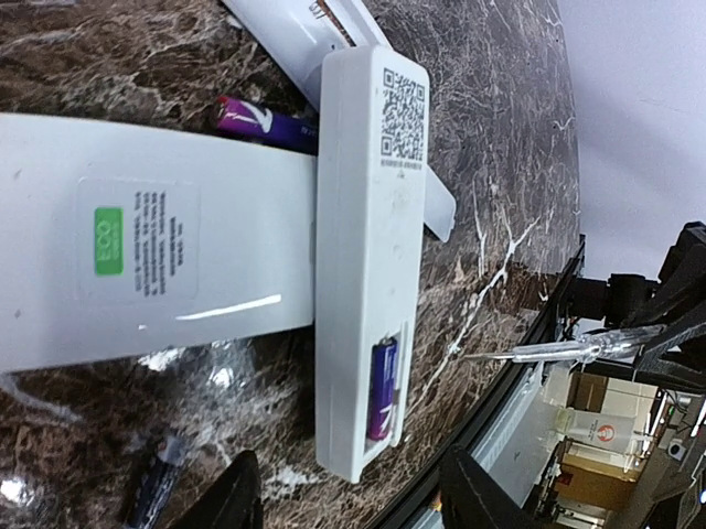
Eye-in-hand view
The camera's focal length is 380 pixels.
Relative to the camera, the green-label remote at 143,254 sits at a depth of 78 millimetres.
To bring the tool in line with the purple battery at 382,397, nudge it right.
The lateral correction needed for the green-label remote at 143,254 is to the left.
